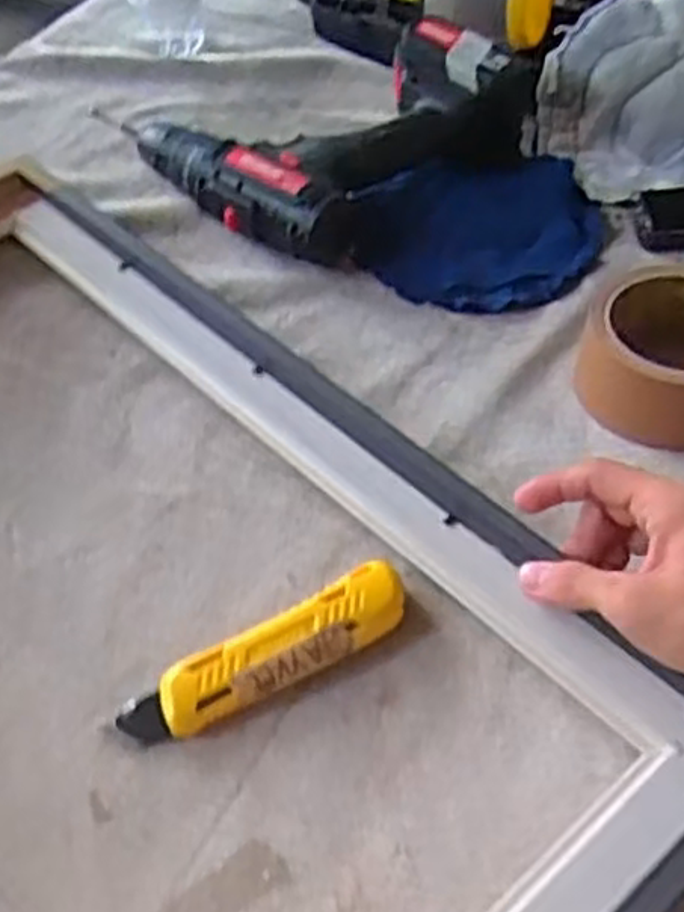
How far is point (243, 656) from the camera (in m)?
0.445
